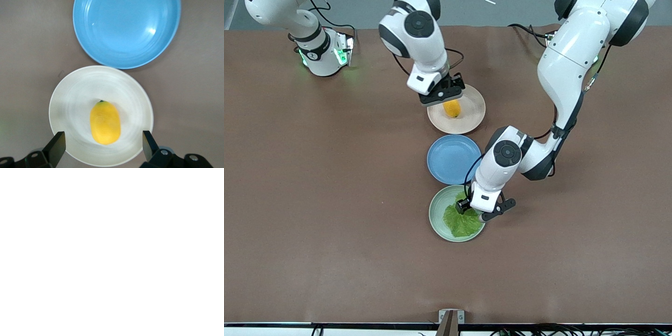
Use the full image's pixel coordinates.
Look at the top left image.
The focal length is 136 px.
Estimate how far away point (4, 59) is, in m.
0.334
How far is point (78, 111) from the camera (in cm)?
31.6
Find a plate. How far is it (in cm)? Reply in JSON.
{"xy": [70, 101], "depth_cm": 31.1}
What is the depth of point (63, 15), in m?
0.295
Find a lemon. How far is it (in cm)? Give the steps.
Position in the image: (105, 122)
Edges: (104, 101), (106, 144)
Apparent size = √((106 − 104)² + (144 − 101)²) = 43 px
Actual size ≈ 8.3 cm
Depth = focal length × actual size / apparent size = 136 × 8.3 / 43 = 26.3 cm
